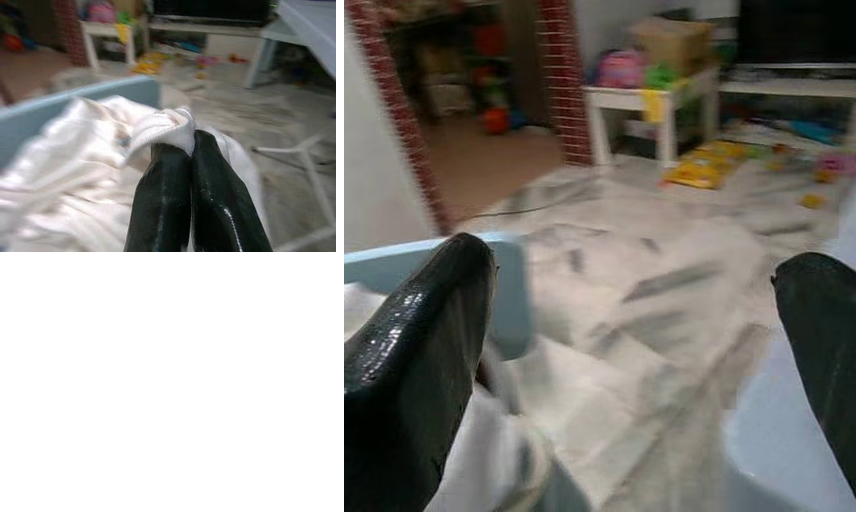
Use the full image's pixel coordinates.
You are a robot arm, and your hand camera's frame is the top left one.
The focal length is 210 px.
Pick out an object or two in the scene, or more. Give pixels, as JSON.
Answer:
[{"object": "white cloth", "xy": [168, 126]}]

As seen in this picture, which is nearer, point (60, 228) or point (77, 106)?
point (60, 228)

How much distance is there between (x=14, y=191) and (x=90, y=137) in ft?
0.298

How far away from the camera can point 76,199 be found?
19.5cm

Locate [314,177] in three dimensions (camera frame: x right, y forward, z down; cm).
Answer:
(63.1, 91.8, 22.5)

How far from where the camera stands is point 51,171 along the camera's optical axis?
22.6 cm

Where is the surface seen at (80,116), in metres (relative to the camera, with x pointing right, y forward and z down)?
(-0.109, 0.258, -0.011)

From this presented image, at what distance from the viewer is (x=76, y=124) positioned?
9.89 inches

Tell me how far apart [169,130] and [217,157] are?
19 millimetres

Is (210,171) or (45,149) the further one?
(45,149)

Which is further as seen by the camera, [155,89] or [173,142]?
[155,89]

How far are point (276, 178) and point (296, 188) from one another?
0.291ft

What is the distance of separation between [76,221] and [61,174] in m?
0.060

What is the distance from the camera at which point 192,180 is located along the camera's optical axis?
0.224 ft

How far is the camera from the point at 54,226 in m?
0.184

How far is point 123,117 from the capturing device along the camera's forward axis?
0.944 feet

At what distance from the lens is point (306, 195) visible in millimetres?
922

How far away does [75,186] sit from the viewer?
208 mm
